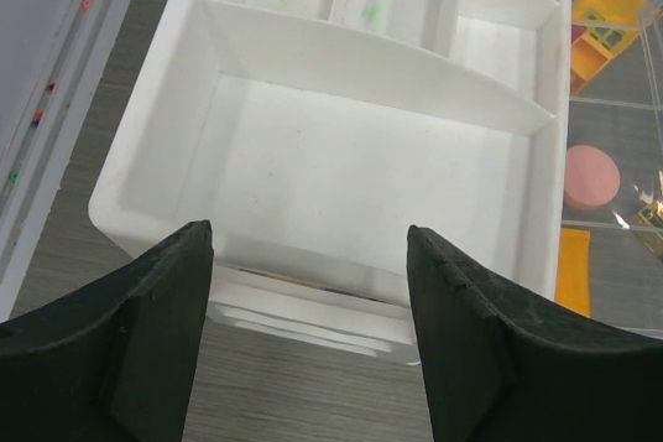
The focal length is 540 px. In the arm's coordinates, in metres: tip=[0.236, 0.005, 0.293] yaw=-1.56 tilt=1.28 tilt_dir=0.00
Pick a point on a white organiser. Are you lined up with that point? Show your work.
White organiser: pixel (348, 113)
Going straight down, the gripper lands at: (298, 341)
Gap right in the image ≈ 0.020 m
Gap up in the image ≈ 0.082 m
Image right, in the arm's axes = (cos(yaw), sin(yaw)) = (cos(-1.56), sin(-1.56)) = (0.011, -1.000)
Image up, in the arm's axes = (-sin(yaw), cos(yaw)) = (1.000, 0.011)
Move = gap right × image right + gap up × image up = 0.020 × (0.011, -1.000) + 0.082 × (1.000, 0.011) = (0.082, -0.019) m
New position = tip + move = (0.236, 0.005) + (0.082, -0.019) = (0.318, -0.014) m
Length of the move = √(0.082² + (-0.019)²) = 0.084 m
Lined up (within 0.02 m)? 0.084 ≥ 0.02, so no
